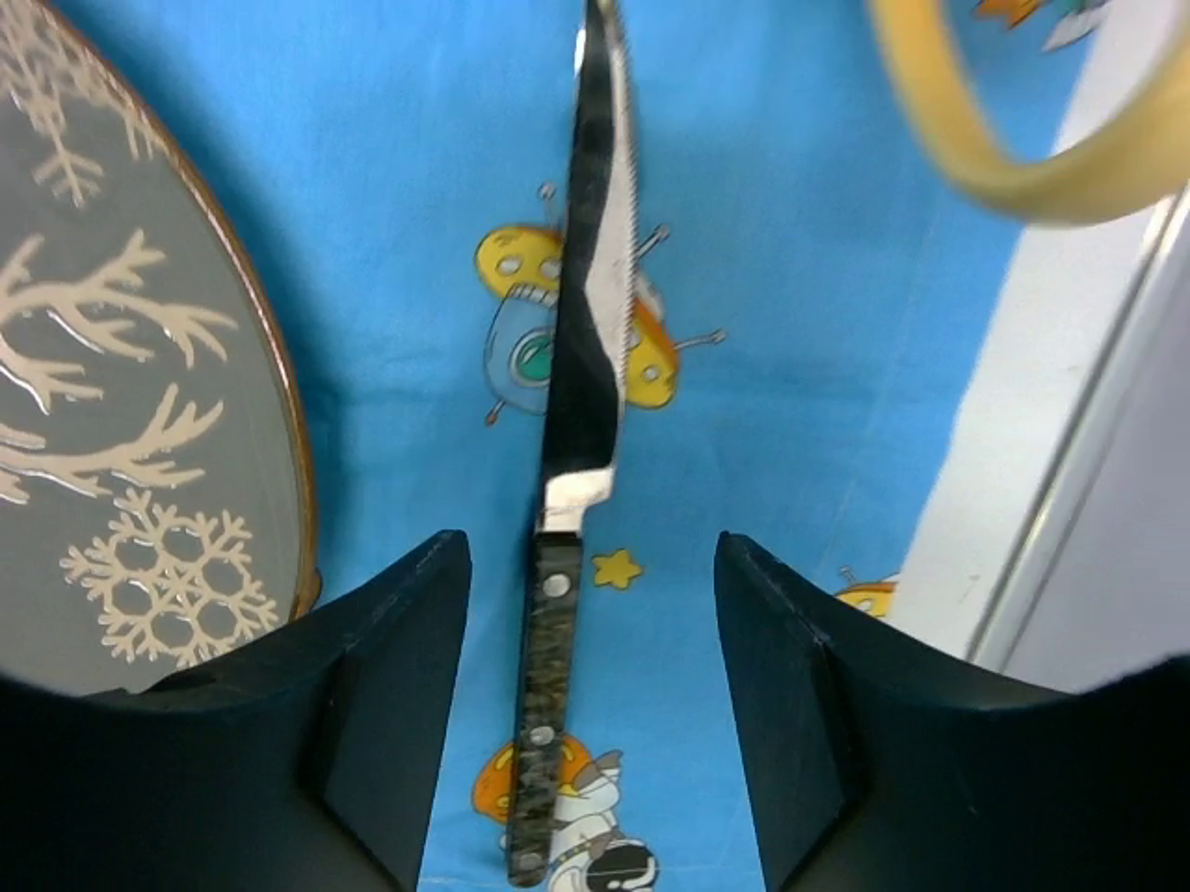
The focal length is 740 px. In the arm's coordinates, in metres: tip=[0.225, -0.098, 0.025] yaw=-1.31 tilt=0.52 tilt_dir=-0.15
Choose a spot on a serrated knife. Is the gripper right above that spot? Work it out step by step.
Serrated knife: at (569, 445)
Going straight down, the gripper lands at: (575, 513)
Gap right in the picture ~ -0.001 m
Gap up in the picture ~ 0.017 m
Picture right, in the arm's axes = (cos(yaw), sin(yaw)) = (cos(-1.31), sin(-1.31)) = (0.258, -0.966)
Picture up, in the arm's axes = (-sin(yaw), cos(yaw)) = (0.966, 0.258)
Move = gap right * picture right + gap up * picture up = -0.001 * (0.258, -0.966) + 0.017 * (0.966, 0.258) = (0.016, 0.005) m
New position = tip + move = (0.225, -0.098) + (0.016, 0.005) = (0.241, -0.093) m
Length of the move = sqrt(0.016**2 + 0.005**2) = 0.017 m
Lined up (within 0.02 m)? 0.017 < 0.02, so yes
